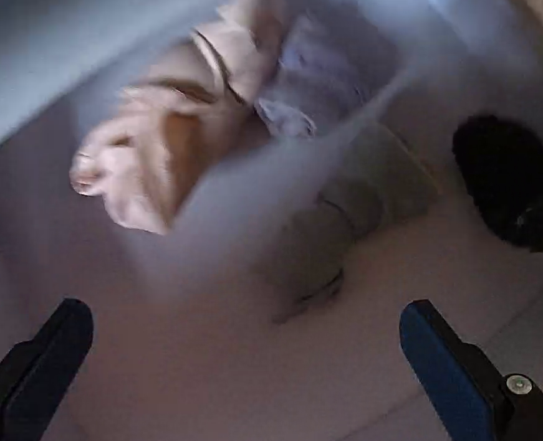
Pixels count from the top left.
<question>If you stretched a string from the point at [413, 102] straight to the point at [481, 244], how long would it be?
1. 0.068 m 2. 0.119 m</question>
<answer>2</answer>
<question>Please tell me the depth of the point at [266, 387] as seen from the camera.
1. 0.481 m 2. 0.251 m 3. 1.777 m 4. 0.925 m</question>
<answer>2</answer>
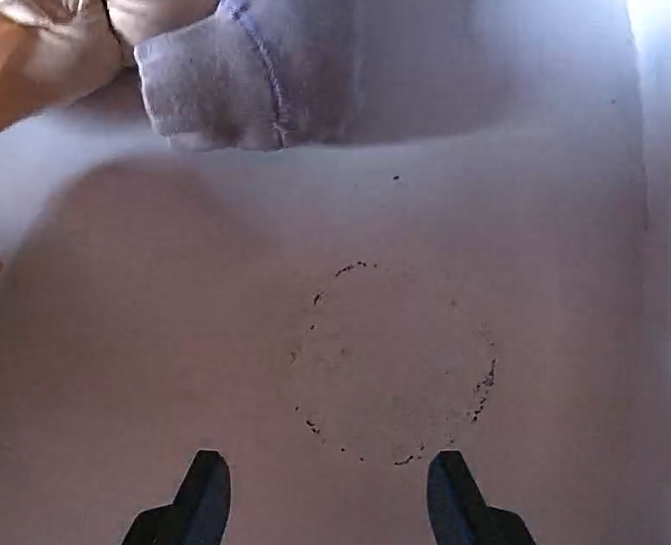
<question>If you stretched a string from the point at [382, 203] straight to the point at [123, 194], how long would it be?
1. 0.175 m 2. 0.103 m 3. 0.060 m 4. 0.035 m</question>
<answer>2</answer>
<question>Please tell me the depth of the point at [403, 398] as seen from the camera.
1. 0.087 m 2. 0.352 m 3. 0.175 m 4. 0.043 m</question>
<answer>3</answer>
